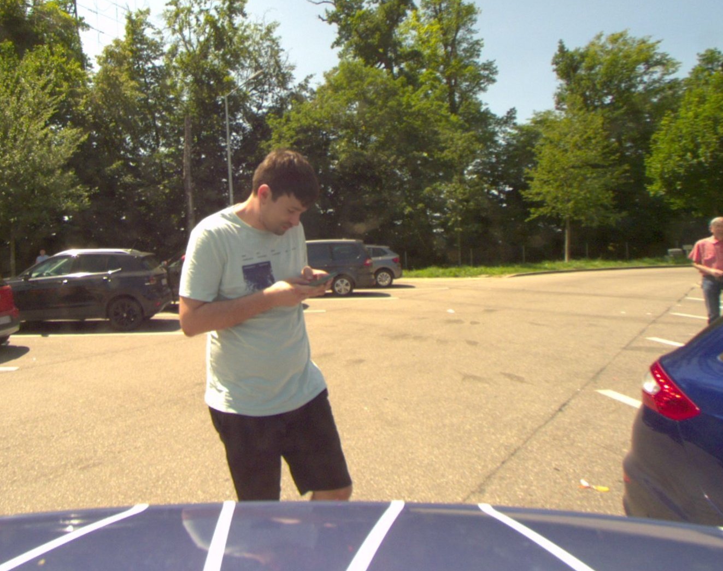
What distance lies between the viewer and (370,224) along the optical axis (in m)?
31.4

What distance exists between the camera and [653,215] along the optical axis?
43028 mm

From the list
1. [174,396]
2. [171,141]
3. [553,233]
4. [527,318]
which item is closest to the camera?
[174,396]

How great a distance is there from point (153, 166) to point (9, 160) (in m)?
9.85

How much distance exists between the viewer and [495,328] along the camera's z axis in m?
10.4

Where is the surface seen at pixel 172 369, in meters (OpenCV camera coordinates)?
(-0.62, 0.28, 1.56)

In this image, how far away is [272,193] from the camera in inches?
1018

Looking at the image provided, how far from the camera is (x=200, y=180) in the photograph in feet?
84.7

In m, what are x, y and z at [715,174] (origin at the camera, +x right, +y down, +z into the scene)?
(16.58, -5.61, 29.61)

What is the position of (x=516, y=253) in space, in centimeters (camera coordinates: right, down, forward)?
(1009, -236, 3880)

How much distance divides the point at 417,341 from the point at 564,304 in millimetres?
6660

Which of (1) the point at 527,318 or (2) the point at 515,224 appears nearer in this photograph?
(1) the point at 527,318

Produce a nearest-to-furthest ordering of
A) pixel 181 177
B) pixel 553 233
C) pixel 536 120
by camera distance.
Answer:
pixel 181 177 < pixel 553 233 < pixel 536 120

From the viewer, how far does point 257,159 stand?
86.2ft

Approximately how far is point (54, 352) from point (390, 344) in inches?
223

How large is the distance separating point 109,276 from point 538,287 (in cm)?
1454

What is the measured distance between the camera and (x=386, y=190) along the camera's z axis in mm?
30795

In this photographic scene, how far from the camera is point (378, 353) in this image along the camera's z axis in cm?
801

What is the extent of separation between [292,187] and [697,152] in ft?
66.7

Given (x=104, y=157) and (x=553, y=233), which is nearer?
(x=104, y=157)

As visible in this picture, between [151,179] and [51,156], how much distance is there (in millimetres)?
8450

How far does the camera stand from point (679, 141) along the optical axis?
102 feet

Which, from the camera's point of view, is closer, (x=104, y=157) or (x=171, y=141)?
(x=104, y=157)
